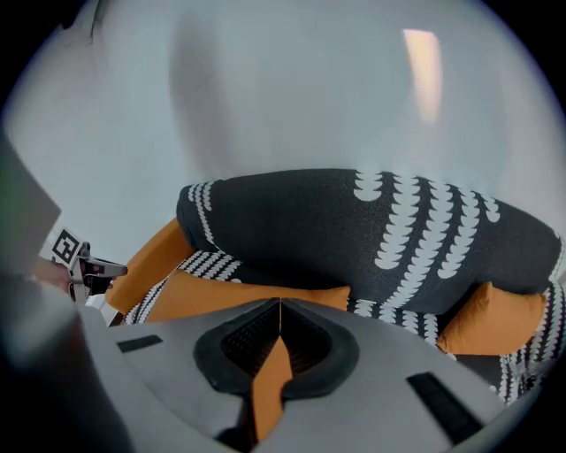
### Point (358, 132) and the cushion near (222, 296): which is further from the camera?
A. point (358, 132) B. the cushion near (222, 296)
B

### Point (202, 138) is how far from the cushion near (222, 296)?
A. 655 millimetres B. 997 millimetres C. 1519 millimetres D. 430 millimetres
D

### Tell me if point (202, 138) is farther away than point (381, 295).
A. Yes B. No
A

